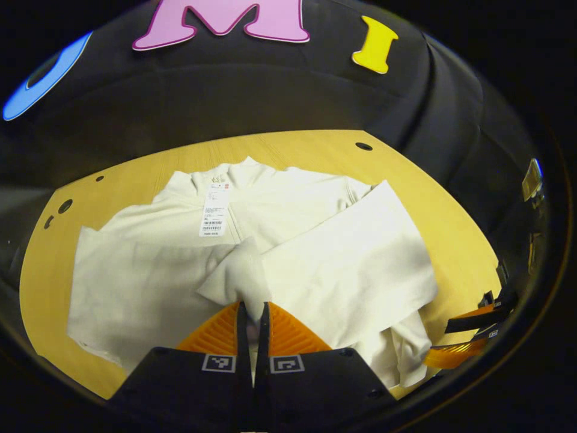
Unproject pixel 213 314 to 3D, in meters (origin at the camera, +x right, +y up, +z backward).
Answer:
(-0.068, -0.107, -0.151)

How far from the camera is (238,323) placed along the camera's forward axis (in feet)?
0.321

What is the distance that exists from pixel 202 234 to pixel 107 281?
15.9cm

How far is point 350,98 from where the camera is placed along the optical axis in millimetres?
461

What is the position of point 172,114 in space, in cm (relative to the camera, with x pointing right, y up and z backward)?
(-25.4, 27.4, -32.5)

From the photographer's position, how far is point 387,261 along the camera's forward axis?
22.1 centimetres

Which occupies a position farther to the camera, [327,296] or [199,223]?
[199,223]

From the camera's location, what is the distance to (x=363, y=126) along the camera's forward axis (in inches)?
23.69

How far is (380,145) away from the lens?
575 millimetres

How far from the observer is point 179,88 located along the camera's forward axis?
0.887ft

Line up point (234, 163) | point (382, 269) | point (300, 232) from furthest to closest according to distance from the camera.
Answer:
point (234, 163) → point (300, 232) → point (382, 269)

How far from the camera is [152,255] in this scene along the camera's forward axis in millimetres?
198

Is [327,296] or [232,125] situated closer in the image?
[327,296]

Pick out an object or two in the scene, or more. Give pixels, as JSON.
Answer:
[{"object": "sleeve cuff", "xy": [238, 279]}]

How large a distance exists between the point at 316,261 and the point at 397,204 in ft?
0.599

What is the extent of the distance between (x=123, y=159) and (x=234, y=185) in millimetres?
375

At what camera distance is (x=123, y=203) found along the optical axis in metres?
0.281

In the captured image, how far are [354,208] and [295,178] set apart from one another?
4.99 inches
